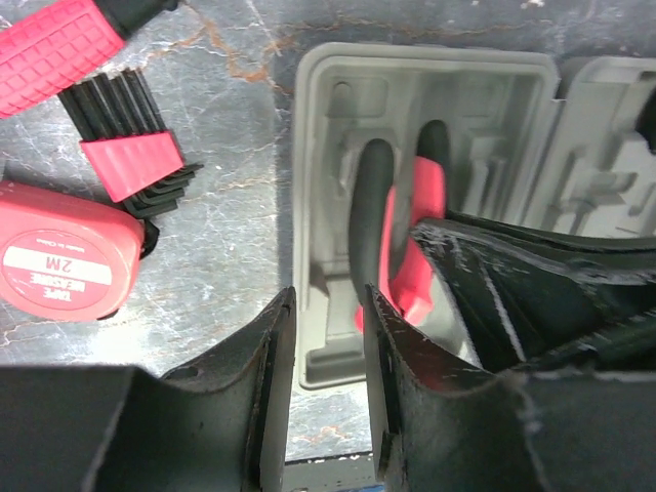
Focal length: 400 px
delta depth point (578,120) vs point (176,198)?
[1] 0.07m
[2] 0.04m
Answer:
[2]
From this vantage point, how far off is point (528,269)?
[1] 0.26m
[2] 0.42m
[3] 0.16m
Answer:
[3]
Which of the two, point (26,429) or point (6,343), is further from the camera?
[1] point (6,343)
[2] point (26,429)
Answer:
[1]
